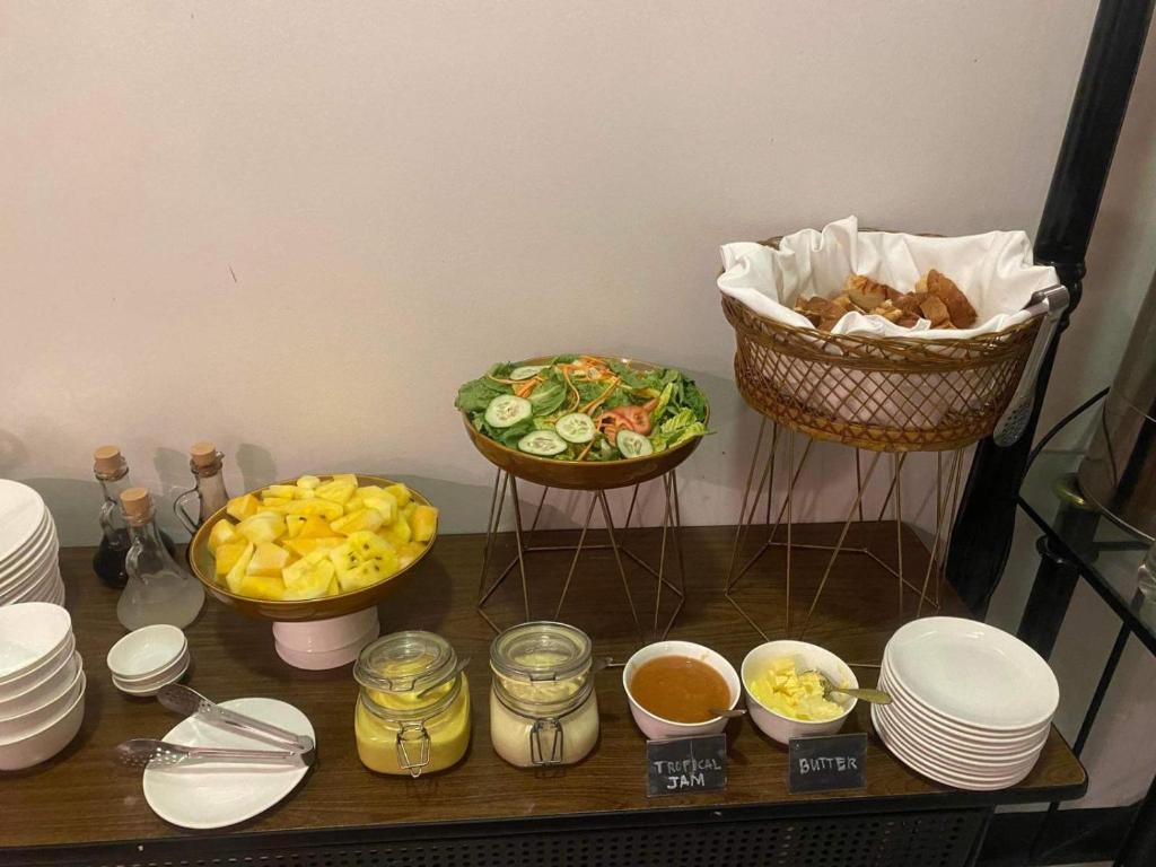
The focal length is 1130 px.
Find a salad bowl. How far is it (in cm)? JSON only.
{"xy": [577, 467], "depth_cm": 117.9}
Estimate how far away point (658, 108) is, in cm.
132.7
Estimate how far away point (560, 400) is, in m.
1.264
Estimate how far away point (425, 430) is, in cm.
150.6
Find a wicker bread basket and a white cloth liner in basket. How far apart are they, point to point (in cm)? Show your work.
Wicker bread basket: at (877, 382), depth ≈ 115.7 cm
White cloth liner in basket: at (889, 265), depth ≈ 134.6 cm
Offset in the image plane ≈ 16.1 cm
Depth offset = 134.6 - 115.7 = 18.9 cm
Straight-line distance = sqrt(offset in the image plane^2 + depth offset^2) = sqrt(16.1^2 + 18.9^2) = 24.8 cm
